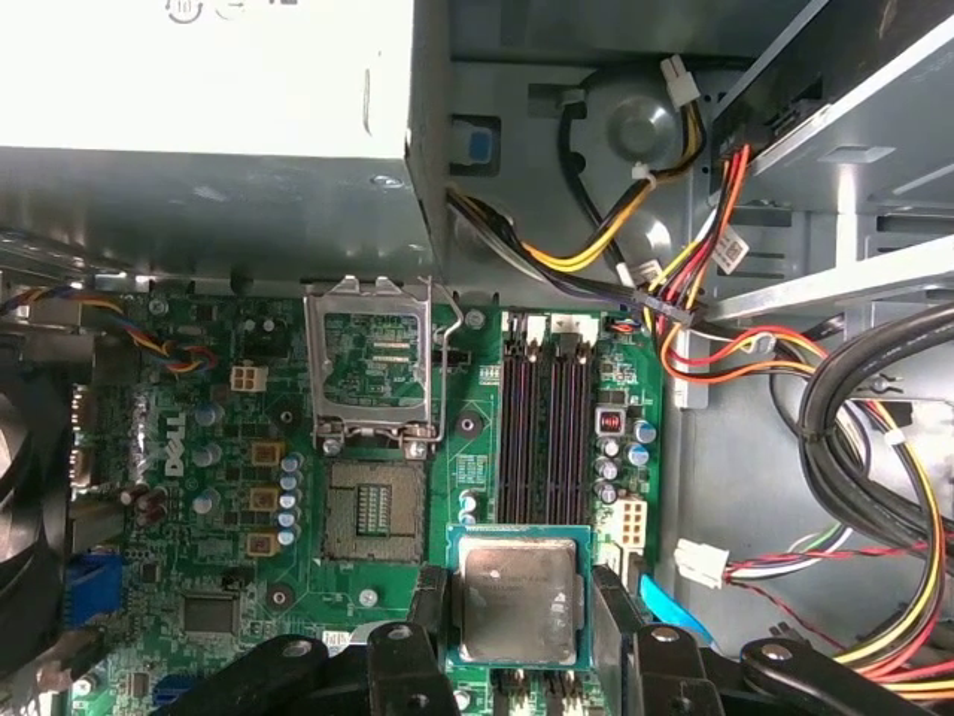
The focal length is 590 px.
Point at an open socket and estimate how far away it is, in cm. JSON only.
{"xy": [370, 512], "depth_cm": 24.2}
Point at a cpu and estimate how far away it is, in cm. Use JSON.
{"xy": [517, 601], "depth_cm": 15.1}
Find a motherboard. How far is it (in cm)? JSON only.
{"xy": [240, 494], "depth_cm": 24.1}
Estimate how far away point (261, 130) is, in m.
0.104
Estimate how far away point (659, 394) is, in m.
0.245
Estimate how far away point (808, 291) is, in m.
0.162
